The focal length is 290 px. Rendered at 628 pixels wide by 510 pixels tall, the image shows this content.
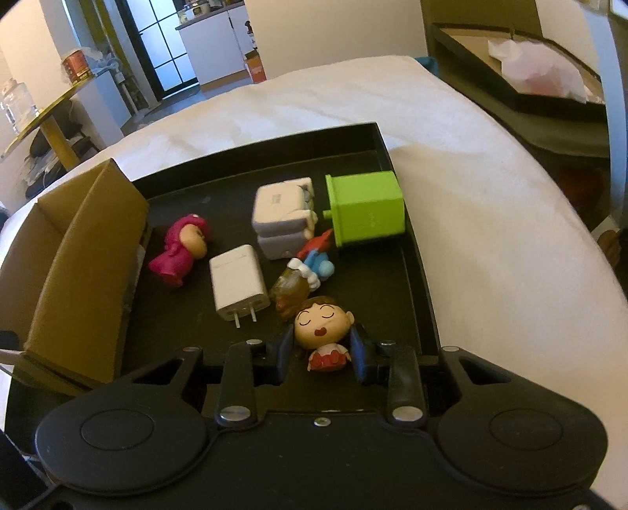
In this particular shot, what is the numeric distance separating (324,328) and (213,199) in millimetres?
209

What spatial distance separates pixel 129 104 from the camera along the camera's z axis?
7.182ft

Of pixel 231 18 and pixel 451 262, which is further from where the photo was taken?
pixel 231 18

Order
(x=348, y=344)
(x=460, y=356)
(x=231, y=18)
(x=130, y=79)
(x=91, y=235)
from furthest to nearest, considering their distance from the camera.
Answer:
(x=130, y=79), (x=231, y=18), (x=91, y=235), (x=348, y=344), (x=460, y=356)

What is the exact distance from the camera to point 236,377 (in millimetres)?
71

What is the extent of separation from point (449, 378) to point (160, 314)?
21.6 centimetres

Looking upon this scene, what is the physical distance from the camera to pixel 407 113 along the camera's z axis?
0.327m

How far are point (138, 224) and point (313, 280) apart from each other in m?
0.178

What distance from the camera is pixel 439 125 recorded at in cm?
29.6

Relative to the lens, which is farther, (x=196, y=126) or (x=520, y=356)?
(x=196, y=126)

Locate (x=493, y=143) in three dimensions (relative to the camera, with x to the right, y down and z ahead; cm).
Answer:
(18.3, -12.5, 25.7)

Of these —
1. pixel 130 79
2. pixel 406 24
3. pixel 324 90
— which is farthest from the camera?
pixel 130 79

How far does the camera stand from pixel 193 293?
21.4 cm

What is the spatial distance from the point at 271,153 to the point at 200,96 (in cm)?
250.3

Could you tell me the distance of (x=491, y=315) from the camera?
0.515 ft

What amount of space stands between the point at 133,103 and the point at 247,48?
4.468ft

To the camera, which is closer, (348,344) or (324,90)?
(348,344)

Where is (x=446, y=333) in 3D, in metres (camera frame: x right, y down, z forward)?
(0.072, 0.043, 0.157)

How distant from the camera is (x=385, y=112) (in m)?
0.339

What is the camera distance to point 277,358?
9.5 centimetres

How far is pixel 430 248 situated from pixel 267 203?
118mm

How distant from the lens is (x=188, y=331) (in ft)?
0.639

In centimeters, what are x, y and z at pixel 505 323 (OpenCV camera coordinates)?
(11.2, 3.8, 15.1)
